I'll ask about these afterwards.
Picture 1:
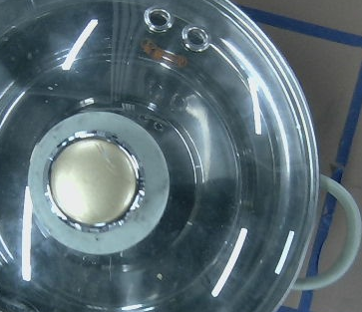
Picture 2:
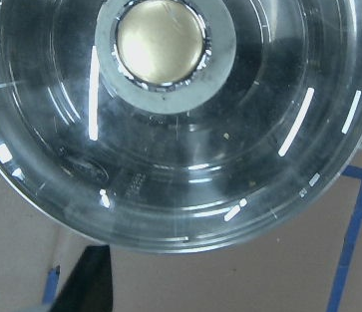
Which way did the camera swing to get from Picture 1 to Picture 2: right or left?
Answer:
Left
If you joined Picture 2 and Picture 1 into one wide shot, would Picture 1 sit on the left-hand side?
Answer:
No
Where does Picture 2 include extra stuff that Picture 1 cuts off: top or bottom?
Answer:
Bottom
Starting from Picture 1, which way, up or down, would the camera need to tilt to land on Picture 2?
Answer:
Down
